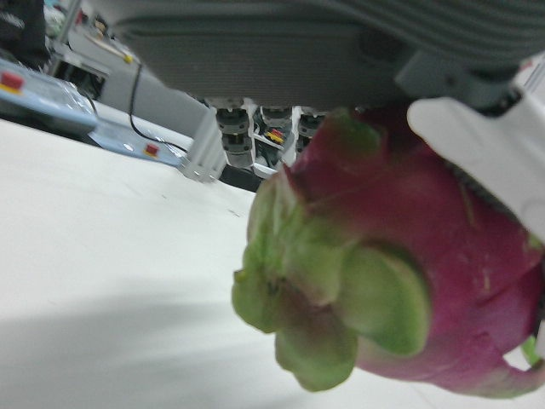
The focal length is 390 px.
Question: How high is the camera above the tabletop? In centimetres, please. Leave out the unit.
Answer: 17.4

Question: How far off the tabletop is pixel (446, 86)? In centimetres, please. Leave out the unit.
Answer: 19.4

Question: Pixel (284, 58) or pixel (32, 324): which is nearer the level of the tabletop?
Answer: pixel (32, 324)

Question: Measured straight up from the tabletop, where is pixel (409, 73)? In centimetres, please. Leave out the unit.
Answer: 19.2

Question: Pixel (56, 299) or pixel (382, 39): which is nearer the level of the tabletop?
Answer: pixel (56, 299)

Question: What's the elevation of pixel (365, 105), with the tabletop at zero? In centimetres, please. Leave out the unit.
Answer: 18.5

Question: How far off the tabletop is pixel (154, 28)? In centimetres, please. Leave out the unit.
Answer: 17.5

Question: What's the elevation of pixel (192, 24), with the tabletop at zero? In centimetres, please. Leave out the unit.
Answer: 17.9

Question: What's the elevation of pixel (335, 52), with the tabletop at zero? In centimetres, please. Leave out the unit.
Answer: 19.0

